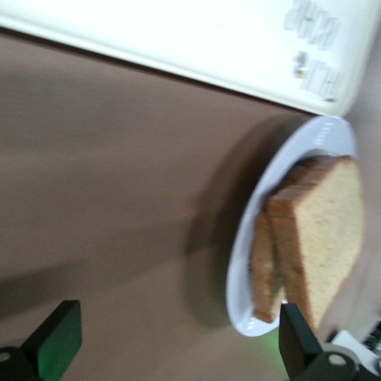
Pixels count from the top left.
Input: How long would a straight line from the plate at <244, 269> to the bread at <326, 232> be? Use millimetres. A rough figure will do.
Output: ~71mm.
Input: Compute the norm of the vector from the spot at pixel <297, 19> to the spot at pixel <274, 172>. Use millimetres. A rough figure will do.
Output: ~123mm.
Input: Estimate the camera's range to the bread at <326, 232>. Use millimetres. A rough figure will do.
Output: ~264mm.
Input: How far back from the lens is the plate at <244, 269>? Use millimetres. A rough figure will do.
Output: ~270mm.
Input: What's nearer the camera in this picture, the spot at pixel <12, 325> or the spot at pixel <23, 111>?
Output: The spot at pixel <23, 111>.
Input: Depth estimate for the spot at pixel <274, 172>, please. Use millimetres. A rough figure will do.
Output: ~250mm.
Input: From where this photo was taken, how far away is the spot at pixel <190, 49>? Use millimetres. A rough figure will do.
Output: ~196mm.
